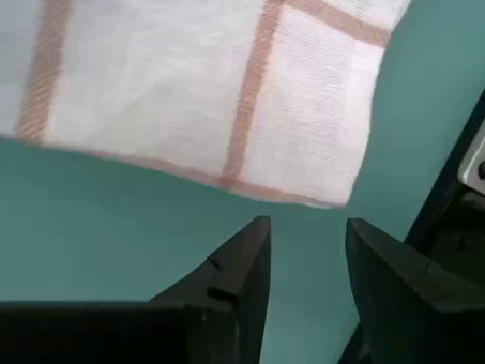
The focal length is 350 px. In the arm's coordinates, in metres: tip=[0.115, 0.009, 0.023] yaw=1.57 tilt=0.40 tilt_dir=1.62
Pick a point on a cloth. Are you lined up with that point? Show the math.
Cloth: pixel (198, 78)
Where the gripper would land: (285, 208)
Error right in the image: about -0.027 m
Error up in the image: about 0.046 m
Image right, in the arm's axes = (cos(yaw), sin(yaw)) = (cos(1.57), sin(1.57)) = (0.001, 1.000)
Image up, in the arm's axes = (-sin(yaw), cos(yaw)) = (-1.000, 0.001)
Move = error right * image right + error up * image up = -0.027 * (0.001, 1.000) + 0.046 * (-1.000, 0.001) = (-0.046, -0.027) m
Goal = tip + move = (0.115, 0.009) + (-0.046, -0.027) = (0.069, -0.018) m
Length of the move = sqrt((-0.046)^2 + (-0.027)^2) = 0.053 m
Lined up (within 0.02 m)? 0.053 >= 0.02, so no
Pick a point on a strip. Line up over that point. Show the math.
Strip: pixel (36, 119)
Where the gripper would land: (285, 208)
Error right in the image: about -0.071 m
Error up in the image: about 0.037 m
Image right, in the arm's axes = (cos(yaw), sin(yaw)) = (cos(1.57), sin(1.57)) = (0.001, 1.000)
Image up, in the arm's axes = (-sin(yaw), cos(yaw)) = (-1.000, 0.001)
Move = error right * image right + error up * image up = -0.071 * (0.001, 1.000) + 0.037 * (-1.000, 0.001) = (-0.037, -0.071) m
Goal = tip + move = (0.115, 0.009) + (-0.037, -0.071) = (0.078, -0.062) m
Length of the move = sqrt((-0.037)^2 + (-0.071)^2) = 0.080 m
Already lined up (within 0.02 m)? 0.080 >= 0.02, so no
